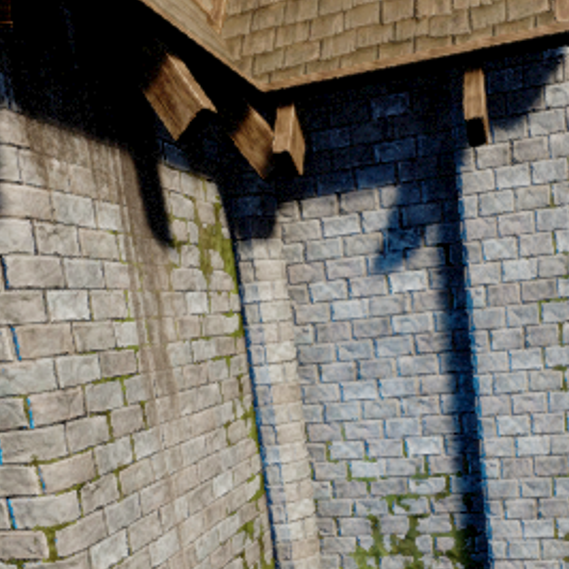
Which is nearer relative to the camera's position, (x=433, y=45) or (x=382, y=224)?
(x=433, y=45)

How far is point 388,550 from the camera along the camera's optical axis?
240 inches

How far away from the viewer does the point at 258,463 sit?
628 cm

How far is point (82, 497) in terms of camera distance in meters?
3.96

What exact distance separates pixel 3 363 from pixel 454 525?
408 cm

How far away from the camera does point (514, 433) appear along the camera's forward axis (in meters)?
5.54

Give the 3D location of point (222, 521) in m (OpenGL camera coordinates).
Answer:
(-0.50, -1.96, -5.45)

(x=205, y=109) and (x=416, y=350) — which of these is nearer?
(x=205, y=109)

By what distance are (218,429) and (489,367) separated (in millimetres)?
2345

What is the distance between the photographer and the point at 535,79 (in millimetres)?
5587

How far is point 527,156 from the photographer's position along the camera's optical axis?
5.59m

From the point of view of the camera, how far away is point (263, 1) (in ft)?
22.1

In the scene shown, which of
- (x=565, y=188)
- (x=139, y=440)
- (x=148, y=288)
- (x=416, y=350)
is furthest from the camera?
(x=416, y=350)

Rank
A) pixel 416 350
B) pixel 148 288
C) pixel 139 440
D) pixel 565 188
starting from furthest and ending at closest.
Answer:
pixel 416 350
pixel 565 188
pixel 148 288
pixel 139 440

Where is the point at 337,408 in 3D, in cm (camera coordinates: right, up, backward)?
(51, -118, -632)

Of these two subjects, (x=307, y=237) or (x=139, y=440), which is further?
(x=307, y=237)

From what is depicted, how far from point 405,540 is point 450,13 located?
4.51 meters

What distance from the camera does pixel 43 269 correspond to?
13.3 feet

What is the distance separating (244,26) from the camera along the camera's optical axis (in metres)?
6.61

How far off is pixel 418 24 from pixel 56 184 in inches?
126

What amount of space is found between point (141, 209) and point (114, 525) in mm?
2189

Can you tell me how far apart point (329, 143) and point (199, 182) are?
123 centimetres

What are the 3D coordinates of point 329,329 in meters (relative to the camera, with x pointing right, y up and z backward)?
(0.44, -0.45, -6.37)
